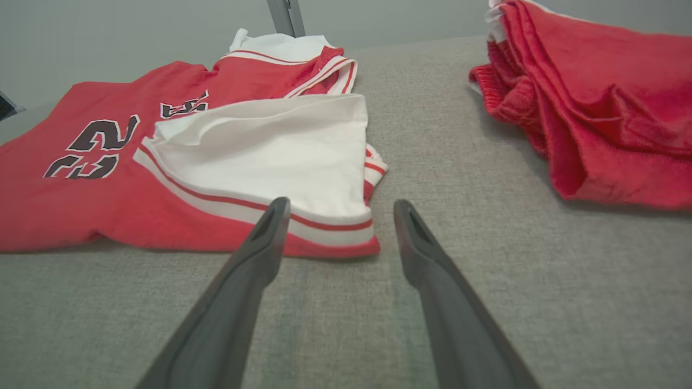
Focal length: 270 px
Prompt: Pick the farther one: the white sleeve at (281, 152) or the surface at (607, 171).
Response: The white sleeve at (281, 152) is further away.

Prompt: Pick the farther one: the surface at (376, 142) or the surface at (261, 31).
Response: The surface at (261, 31) is further away.

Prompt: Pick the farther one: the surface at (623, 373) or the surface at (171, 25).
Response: The surface at (171, 25) is further away.

